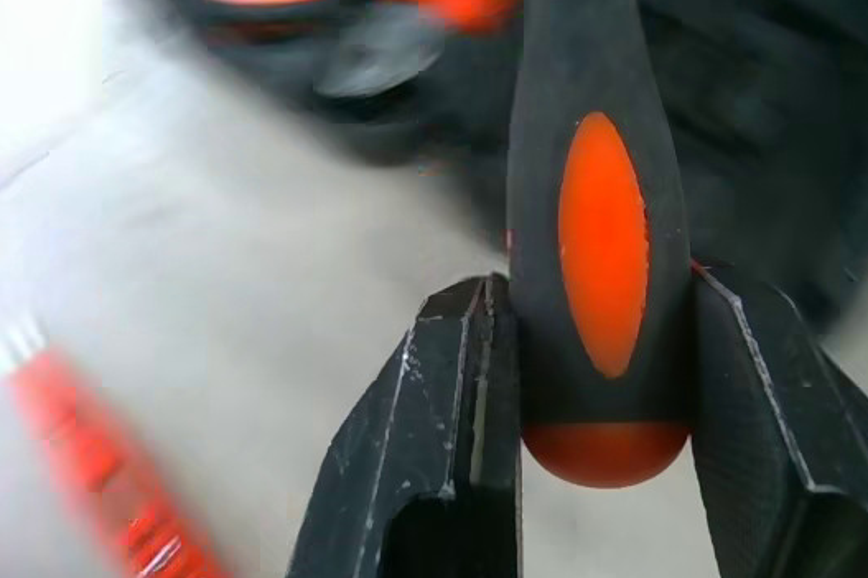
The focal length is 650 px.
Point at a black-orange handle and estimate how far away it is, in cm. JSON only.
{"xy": [598, 237], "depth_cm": 8.0}
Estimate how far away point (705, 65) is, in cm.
23.0
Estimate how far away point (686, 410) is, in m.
0.080
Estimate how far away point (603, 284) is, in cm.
7.9
